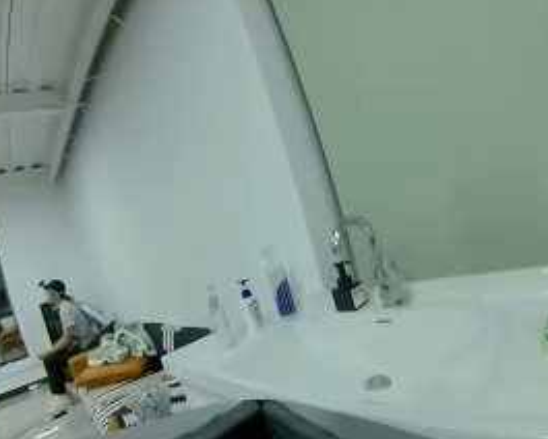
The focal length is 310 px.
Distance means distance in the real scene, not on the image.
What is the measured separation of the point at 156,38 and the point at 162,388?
1727mm

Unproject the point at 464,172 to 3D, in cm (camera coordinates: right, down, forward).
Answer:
(54.8, -14.1, 82.6)

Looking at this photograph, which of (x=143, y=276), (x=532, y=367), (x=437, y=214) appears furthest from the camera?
(x=143, y=276)

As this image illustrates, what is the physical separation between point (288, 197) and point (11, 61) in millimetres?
2527

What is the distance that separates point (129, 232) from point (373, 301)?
76.99 inches

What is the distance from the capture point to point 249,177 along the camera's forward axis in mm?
1196

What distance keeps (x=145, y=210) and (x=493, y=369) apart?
1.957 metres

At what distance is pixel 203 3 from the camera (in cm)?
121.1

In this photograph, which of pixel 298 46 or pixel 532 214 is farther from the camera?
pixel 298 46

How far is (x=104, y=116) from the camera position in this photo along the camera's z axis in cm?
221.5

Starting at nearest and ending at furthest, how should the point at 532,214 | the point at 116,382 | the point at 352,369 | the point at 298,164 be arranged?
1. the point at 352,369
2. the point at 532,214
3. the point at 298,164
4. the point at 116,382

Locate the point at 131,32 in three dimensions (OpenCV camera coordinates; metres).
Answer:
(-0.883, -1.186, 1.725)

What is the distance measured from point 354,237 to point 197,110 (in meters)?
0.881

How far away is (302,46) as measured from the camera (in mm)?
1123

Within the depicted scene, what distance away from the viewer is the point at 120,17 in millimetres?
1801

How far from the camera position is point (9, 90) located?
216.0 cm

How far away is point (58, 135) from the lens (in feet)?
9.817

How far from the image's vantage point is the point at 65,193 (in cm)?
382.1

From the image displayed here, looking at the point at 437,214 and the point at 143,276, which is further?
the point at 143,276

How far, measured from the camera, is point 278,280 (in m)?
0.995

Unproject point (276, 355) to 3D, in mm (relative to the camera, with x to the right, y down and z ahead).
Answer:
(5, 328, 714)

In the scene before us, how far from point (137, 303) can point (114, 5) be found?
7.300 feet
